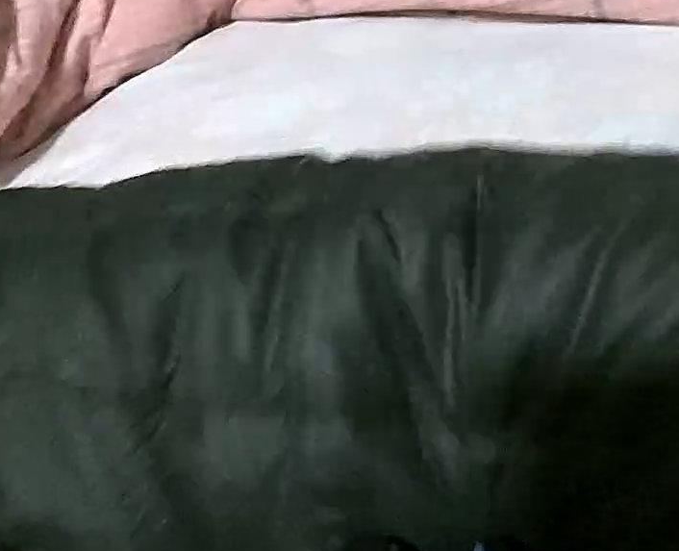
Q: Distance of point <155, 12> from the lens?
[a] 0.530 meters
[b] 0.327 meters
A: [a]
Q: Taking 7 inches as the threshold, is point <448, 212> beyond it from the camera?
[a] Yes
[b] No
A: [b]
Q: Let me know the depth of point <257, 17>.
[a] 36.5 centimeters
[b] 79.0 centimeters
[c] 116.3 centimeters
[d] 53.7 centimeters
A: [d]
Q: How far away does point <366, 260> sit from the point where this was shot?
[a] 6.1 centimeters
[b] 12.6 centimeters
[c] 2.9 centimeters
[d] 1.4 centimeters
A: [b]
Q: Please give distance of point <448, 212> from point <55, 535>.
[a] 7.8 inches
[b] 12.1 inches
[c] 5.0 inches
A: [c]
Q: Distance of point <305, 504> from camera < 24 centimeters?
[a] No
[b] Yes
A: [b]
